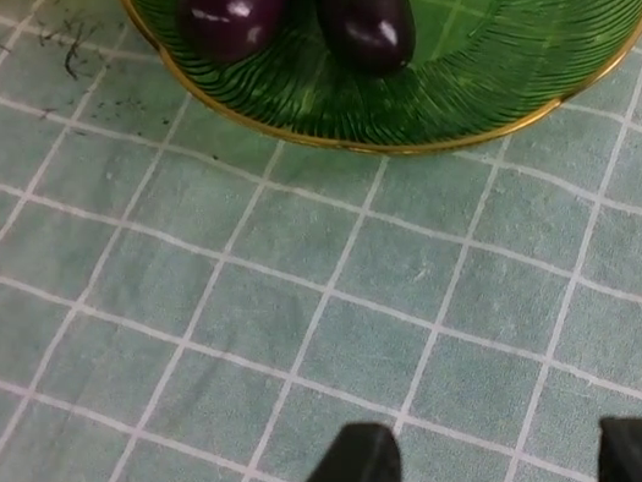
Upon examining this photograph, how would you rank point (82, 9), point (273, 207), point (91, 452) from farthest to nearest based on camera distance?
point (82, 9), point (273, 207), point (91, 452)

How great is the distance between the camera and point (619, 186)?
0.473 metres

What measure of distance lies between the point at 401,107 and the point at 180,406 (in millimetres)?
164

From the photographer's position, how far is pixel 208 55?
1.625 feet

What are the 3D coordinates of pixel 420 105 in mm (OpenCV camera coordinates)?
(45, -62, 501)

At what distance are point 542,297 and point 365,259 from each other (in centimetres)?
7.7

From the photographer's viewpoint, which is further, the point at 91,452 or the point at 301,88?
the point at 301,88

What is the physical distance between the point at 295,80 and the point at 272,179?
5.2cm

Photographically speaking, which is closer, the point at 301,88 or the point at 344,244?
the point at 344,244

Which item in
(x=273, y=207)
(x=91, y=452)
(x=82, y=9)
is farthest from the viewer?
(x=82, y=9)

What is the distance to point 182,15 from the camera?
492 mm

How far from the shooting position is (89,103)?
1.716 ft

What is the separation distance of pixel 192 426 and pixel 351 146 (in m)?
0.128

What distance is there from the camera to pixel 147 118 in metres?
0.512

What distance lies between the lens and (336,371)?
0.450 m

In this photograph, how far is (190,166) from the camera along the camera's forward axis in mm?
497

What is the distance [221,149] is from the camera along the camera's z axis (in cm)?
49.9

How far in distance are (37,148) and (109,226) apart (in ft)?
0.182

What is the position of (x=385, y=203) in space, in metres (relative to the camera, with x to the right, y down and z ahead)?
(0.028, -0.016, 0.481)

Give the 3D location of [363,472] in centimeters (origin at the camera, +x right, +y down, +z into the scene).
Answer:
(0.4, 2.1, 10.2)

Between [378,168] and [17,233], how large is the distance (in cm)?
15.6

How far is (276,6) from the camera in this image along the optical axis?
1.644 feet

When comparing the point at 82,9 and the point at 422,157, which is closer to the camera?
the point at 422,157
